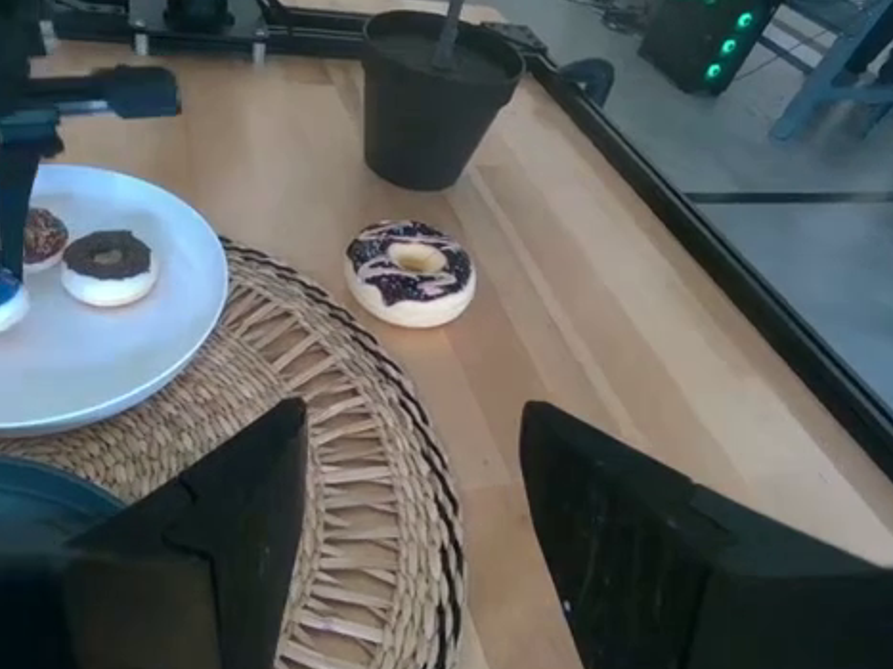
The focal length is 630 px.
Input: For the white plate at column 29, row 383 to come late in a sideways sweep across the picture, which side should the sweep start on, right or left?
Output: Right.
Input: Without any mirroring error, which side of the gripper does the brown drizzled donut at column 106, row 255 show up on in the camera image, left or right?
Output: Left.
